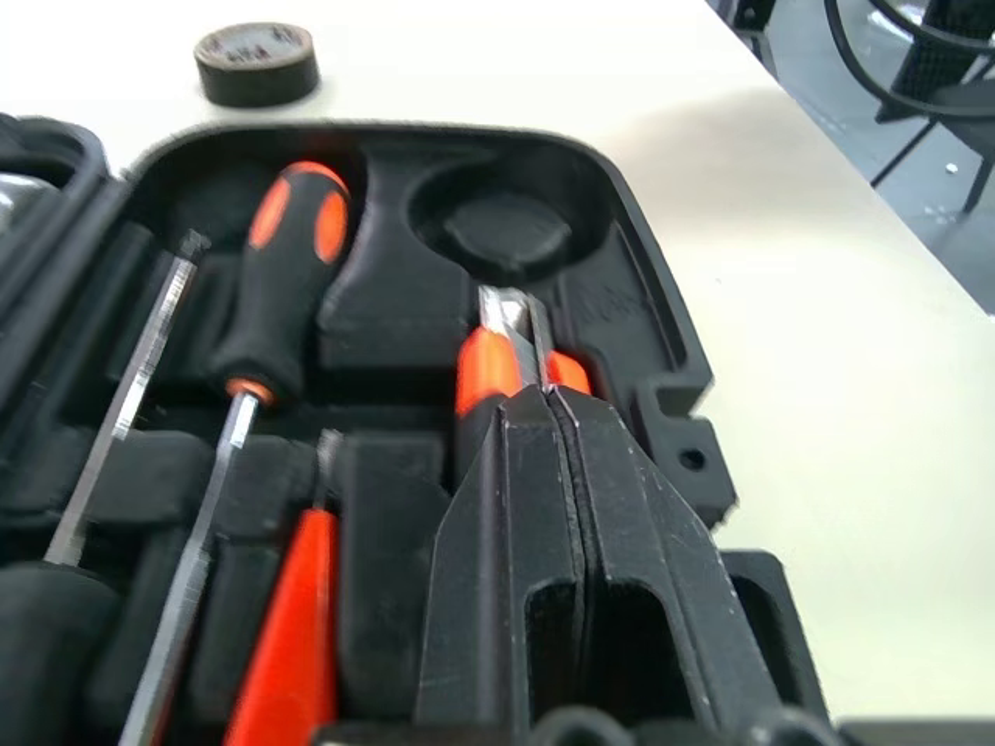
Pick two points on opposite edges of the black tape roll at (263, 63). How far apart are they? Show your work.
Real size ≈ 4.6 cm
Opposite edges: (199, 71), (314, 58)
Apparent size = √((314 - 199)² + (71 - 58)²) = 116 px
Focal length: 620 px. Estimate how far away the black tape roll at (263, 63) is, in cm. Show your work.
Distance = focal length · real size / apparent size = 620 · 4.6 / 116 = 24.6 cm
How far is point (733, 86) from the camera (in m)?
0.28
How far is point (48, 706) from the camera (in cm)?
8.7
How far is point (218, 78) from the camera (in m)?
0.25
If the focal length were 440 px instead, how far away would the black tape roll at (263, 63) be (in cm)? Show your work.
Distance = focal length · real size / apparent size = 440 · 4.6 / 116 = 17.4 cm
